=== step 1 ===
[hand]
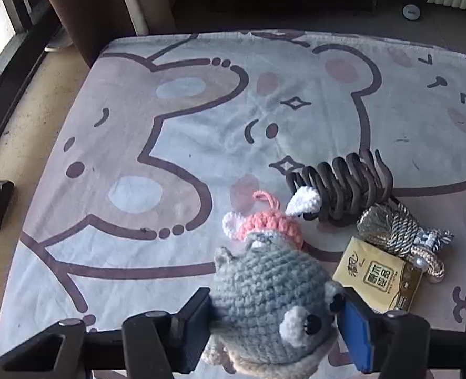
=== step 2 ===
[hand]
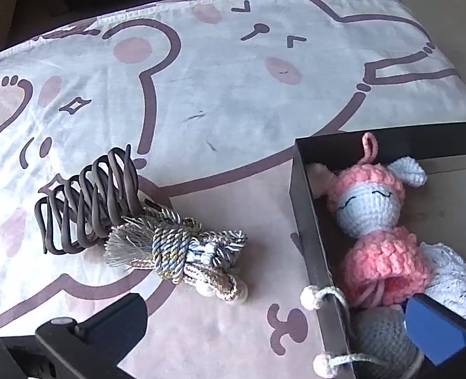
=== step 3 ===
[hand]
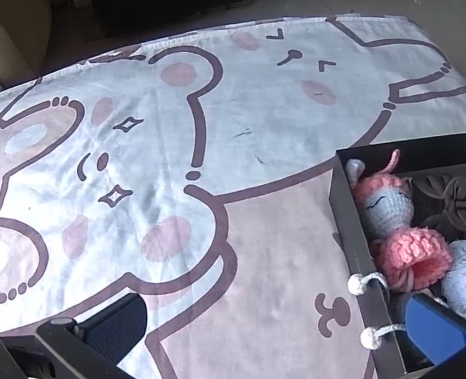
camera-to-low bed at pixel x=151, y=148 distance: 41.3cm
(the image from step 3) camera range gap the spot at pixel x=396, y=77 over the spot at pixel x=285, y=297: 13.4cm
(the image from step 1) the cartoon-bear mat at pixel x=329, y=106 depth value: 47.0cm
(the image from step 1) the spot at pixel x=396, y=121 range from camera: 44.9cm
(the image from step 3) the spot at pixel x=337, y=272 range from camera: 30.8cm
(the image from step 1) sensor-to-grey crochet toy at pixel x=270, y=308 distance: 12.4cm
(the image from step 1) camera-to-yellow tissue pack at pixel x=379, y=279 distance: 31.2cm
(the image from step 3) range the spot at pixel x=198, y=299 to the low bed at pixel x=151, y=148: 17.7cm
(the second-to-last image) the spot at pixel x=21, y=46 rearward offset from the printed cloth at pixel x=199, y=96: 7.4cm
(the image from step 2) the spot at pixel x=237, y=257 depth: 28.5cm
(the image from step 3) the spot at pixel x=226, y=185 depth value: 37.2cm
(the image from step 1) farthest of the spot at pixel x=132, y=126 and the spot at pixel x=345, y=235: The spot at pixel x=132, y=126
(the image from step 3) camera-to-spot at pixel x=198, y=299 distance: 31.2cm
